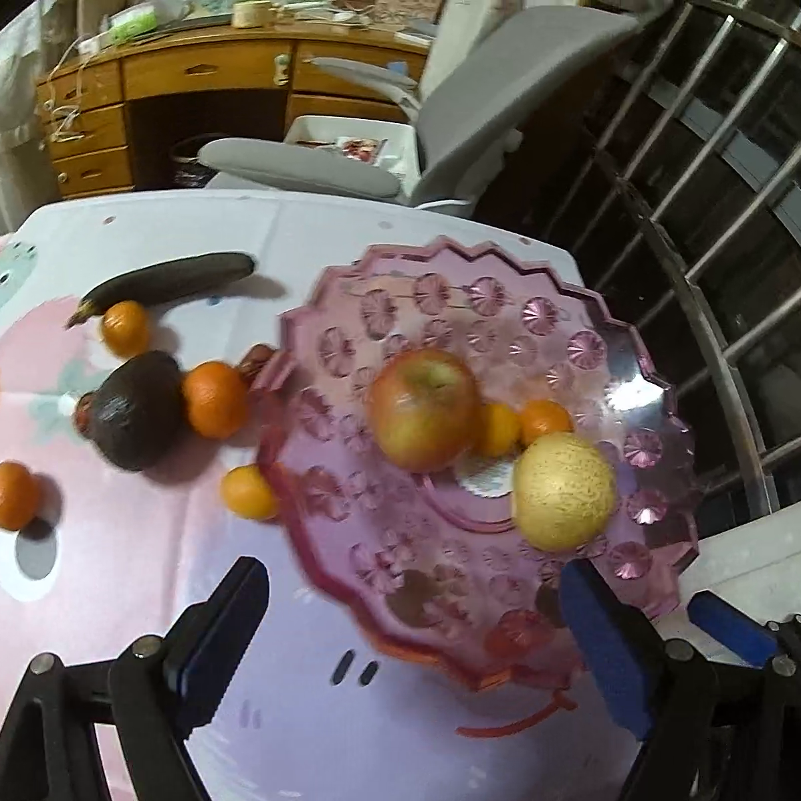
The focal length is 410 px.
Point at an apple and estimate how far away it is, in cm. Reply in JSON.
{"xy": [424, 406], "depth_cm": 20.9}
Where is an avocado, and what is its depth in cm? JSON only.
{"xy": [138, 408], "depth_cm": 18.4}
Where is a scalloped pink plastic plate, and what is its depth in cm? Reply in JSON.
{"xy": [428, 559], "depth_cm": 21.7}
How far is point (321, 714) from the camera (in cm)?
19.1
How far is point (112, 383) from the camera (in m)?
0.184
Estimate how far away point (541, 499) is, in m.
0.205
